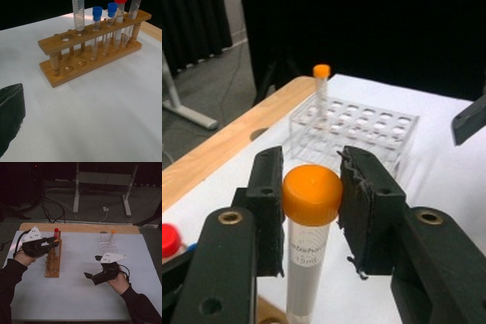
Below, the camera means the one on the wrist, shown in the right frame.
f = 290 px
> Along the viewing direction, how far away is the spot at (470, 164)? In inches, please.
That's 17in.
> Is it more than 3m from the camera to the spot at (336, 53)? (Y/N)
N
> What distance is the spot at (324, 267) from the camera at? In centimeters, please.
Maybe 31cm.
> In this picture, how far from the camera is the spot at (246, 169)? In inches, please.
Its depth is about 17in.
